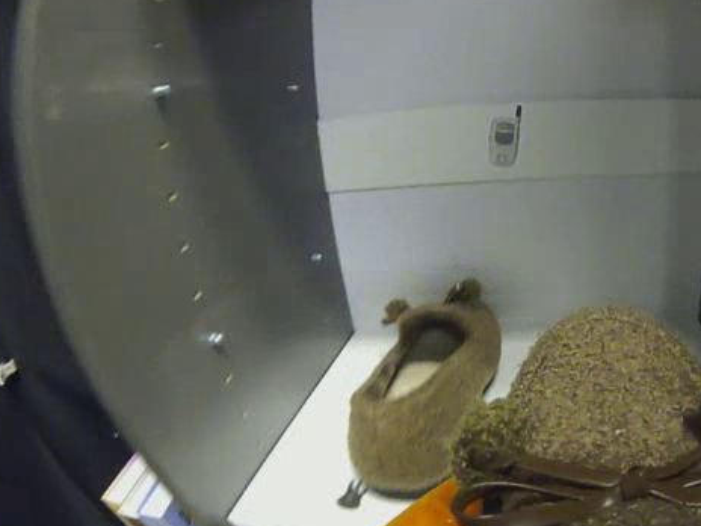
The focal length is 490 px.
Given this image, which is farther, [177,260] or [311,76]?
[311,76]

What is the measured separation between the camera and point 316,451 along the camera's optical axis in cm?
31.5

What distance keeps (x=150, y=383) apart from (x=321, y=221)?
0.801 feet

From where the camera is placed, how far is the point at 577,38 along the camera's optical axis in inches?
12.76

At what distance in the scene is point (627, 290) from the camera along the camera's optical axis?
1.277 ft

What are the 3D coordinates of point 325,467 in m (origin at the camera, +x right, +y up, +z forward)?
(-0.025, -0.148, 0.296)

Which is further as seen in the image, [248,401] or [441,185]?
[441,185]

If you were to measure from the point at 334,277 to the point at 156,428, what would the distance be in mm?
257

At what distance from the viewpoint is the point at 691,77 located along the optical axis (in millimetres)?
299

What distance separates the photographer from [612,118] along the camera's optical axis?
0.338m

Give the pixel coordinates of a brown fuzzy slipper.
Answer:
[618,431]

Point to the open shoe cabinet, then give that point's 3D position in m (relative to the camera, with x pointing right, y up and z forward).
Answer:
(147, 189), at (-0.109, 0.041, 0.243)

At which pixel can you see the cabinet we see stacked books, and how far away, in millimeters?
[154,507], 380 millimeters

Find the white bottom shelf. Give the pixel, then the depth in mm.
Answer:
[298, 469], 300 mm

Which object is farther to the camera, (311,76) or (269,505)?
(311,76)

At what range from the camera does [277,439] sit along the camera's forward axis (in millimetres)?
334

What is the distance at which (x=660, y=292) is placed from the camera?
14.89 inches

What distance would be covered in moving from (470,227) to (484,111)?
0.378 feet

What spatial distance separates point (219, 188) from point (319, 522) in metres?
0.230

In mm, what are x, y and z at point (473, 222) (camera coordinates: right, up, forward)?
(105, 40, 415)

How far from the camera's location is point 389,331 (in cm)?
48.0
